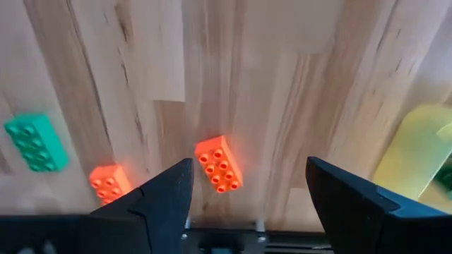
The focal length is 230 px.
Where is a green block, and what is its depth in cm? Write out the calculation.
Position in the image: (30, 130)
Edges: (22, 115), (51, 172)
Size in pixels = sqrt((51 - 22)^2 + (172 - 115)^2) = 64 px
Actual size: about 6.8 cm
Depth = focal length * actual size / size in pixels = 230 * 6.8 / 64 = 24.4 cm
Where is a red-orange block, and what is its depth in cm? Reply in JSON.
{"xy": [212, 152], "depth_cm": 23.9}
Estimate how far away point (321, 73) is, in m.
0.222
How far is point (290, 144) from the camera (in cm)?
26.6
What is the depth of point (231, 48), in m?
0.209
